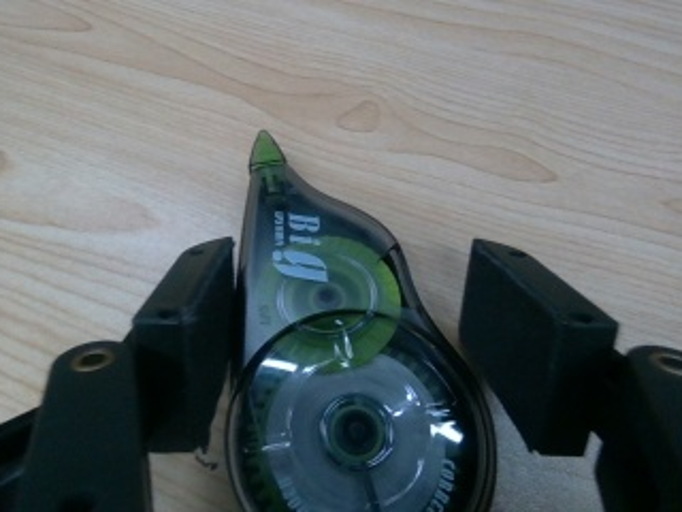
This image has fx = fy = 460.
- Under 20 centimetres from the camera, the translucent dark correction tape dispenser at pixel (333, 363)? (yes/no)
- Yes
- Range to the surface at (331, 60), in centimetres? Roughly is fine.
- ~16 centimetres
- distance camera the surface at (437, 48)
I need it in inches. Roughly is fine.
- ~6 inches
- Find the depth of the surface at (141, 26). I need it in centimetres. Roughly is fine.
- ~16 centimetres
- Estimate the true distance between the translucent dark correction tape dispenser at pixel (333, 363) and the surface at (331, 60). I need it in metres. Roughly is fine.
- ~0.11 metres
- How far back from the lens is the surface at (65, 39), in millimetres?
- ~155 millimetres
